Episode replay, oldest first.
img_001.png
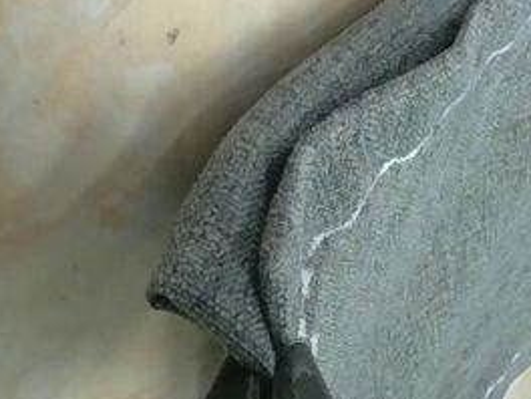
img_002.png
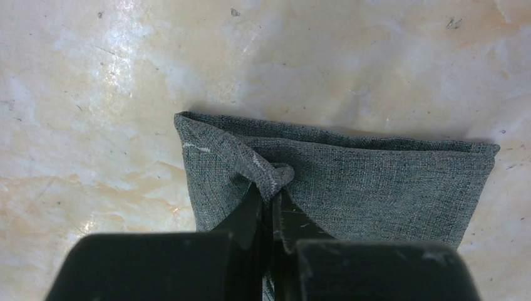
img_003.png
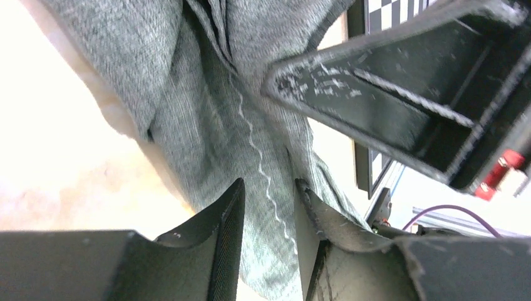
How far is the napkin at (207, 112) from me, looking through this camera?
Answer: 15.5 cm
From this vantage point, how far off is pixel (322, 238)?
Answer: 7.4 cm
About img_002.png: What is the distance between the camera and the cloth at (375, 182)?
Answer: 15.3 cm
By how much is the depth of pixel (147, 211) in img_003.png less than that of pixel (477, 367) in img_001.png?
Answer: 19.0 cm
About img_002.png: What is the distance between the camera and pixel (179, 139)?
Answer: 15.3 cm
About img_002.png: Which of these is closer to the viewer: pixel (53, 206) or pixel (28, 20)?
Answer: pixel (28, 20)
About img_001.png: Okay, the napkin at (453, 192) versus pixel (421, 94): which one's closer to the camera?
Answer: pixel (421, 94)
